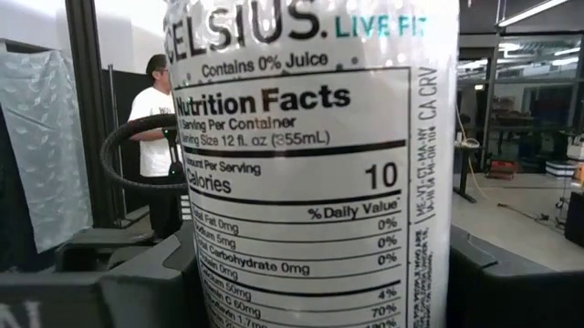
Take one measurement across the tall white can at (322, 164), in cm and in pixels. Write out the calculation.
True span ≈ 5.1 cm
Edges: (184, 164), (451, 164)
Span in pixels = 451 − 184 = 267 px
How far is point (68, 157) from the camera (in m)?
2.361
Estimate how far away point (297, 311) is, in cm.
5.3
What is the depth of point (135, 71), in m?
3.414
